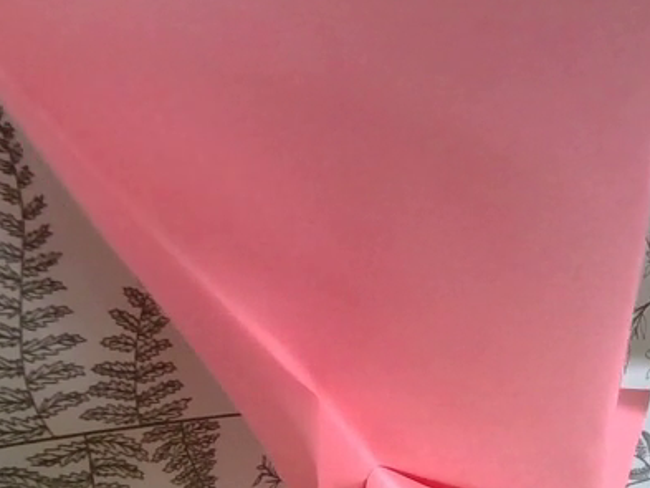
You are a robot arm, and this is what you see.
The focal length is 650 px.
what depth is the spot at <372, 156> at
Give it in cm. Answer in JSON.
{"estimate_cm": 11.2}

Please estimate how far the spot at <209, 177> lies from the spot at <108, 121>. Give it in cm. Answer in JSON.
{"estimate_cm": 1.7}

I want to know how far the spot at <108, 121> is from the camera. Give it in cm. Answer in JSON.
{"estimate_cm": 9.5}

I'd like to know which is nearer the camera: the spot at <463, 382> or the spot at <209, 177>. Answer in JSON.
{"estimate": "spot at <209, 177>"}

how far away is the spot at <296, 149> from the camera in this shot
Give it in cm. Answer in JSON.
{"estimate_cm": 10.7}

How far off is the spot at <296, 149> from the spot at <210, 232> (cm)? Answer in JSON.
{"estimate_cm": 2.0}

